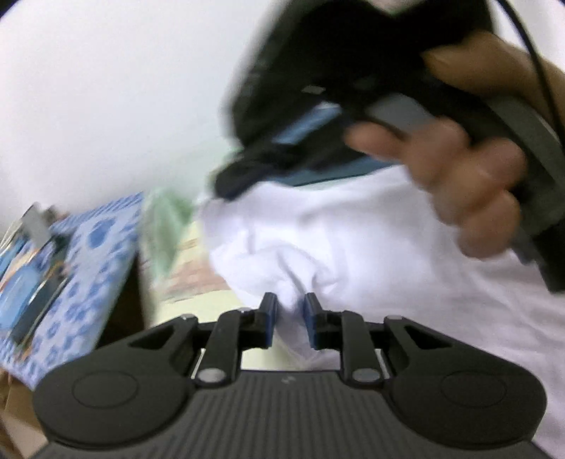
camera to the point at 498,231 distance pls About 7.4 centimeters
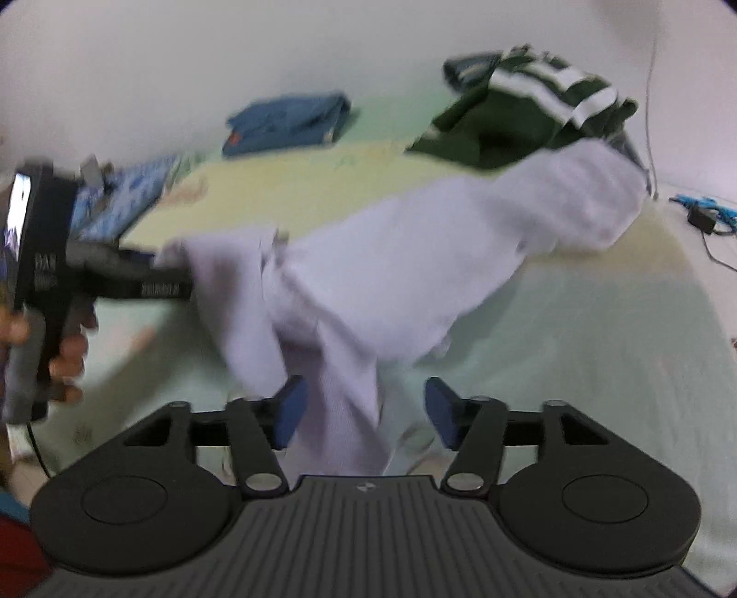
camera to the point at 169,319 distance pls About 29.0 centimeters
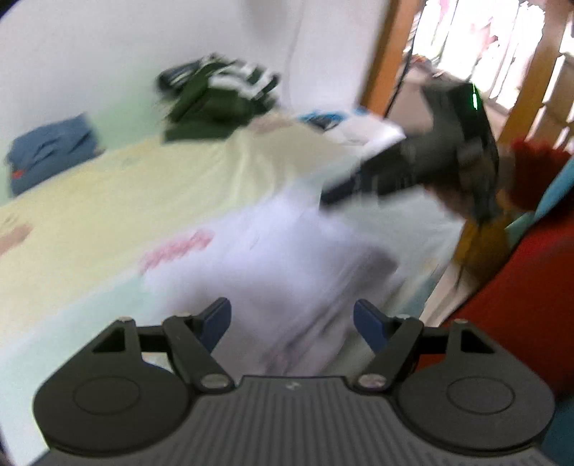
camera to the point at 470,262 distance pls About 147.2 centimeters
